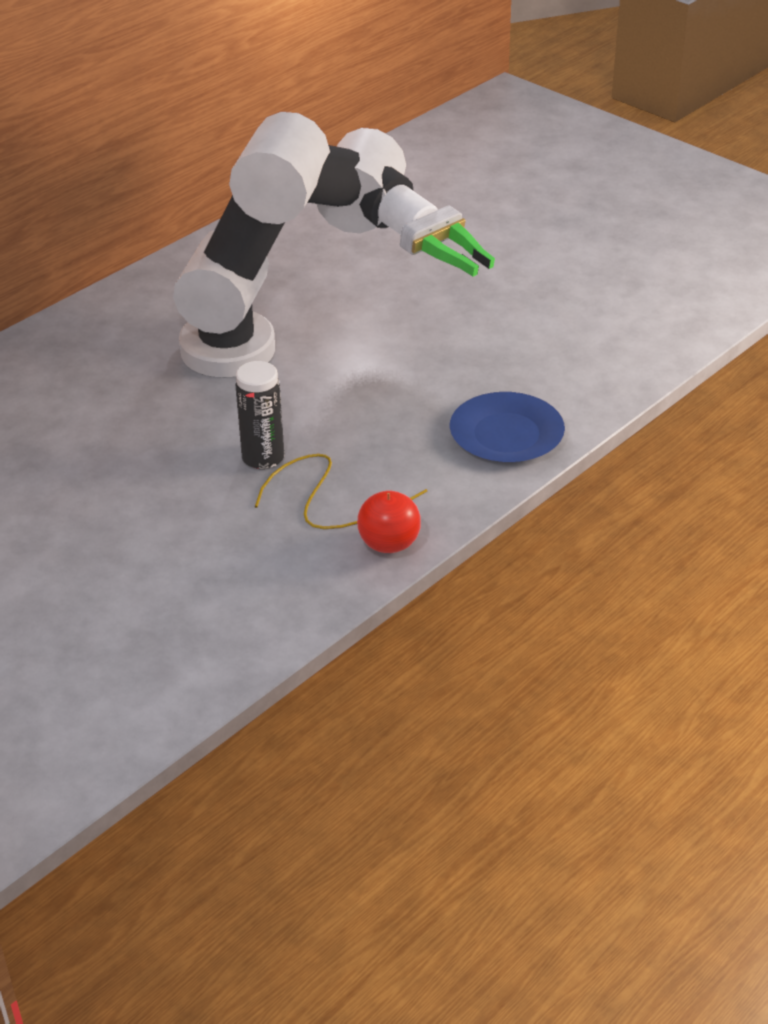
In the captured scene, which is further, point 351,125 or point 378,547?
point 351,125

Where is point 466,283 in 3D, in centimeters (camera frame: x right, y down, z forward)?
(13.3, -36.9, 264.4)

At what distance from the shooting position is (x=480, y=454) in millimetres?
2285

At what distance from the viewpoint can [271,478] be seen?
7.450ft

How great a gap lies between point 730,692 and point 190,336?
3.591ft

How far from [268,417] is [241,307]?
0.746 feet

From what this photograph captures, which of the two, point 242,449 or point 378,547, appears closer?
point 378,547

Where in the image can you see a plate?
(507, 426)

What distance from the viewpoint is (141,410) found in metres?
2.397

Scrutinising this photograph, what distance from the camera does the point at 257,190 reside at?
2238 millimetres

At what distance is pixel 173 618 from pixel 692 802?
98.5cm

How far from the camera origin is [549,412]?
2.358m

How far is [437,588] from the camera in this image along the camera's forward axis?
2989 millimetres

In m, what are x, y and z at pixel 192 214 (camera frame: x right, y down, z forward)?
(-0.322, -0.500, 2.754)

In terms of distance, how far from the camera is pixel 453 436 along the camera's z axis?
2.315 meters

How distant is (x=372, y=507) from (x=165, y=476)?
33.6 cm

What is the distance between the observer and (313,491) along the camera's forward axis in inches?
88.38

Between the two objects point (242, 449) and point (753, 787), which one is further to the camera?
point (753, 787)
